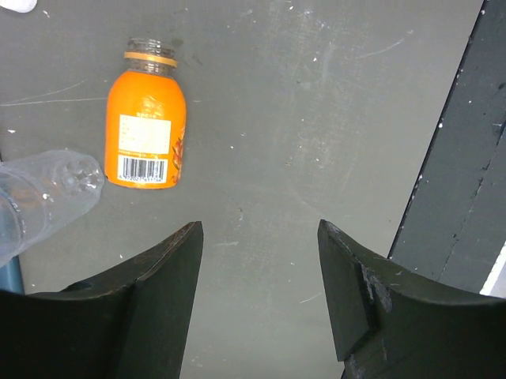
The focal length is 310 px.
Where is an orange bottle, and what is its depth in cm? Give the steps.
Position in the image: (146, 106)
Opposite edges: (140, 188), (152, 39)
Apparent span = sqrt((152 - 140)**2 + (188 - 39)**2) = 149 px
True span ~ 12.1 cm
Distance = focal length * true span / apparent span = 310 * 12.1 / 149 = 25.2 cm
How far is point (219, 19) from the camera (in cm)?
27.2
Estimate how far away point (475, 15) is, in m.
0.275
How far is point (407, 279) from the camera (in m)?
0.077
